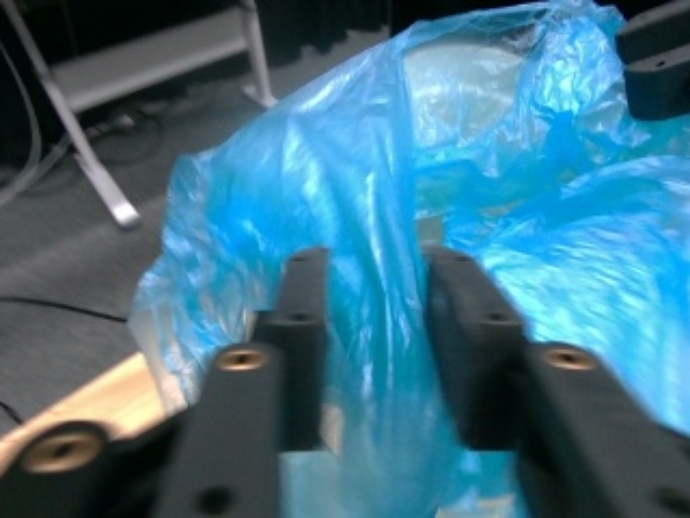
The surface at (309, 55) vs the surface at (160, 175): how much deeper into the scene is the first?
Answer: Roughly 0.6 m farther from the camera.
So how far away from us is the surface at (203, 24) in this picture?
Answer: I'd say 1.7 m.
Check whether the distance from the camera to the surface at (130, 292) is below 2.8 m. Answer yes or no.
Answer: yes
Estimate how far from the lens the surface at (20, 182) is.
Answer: The surface at (20, 182) sits about 1.7 m away.
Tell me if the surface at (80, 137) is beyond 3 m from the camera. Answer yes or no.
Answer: no
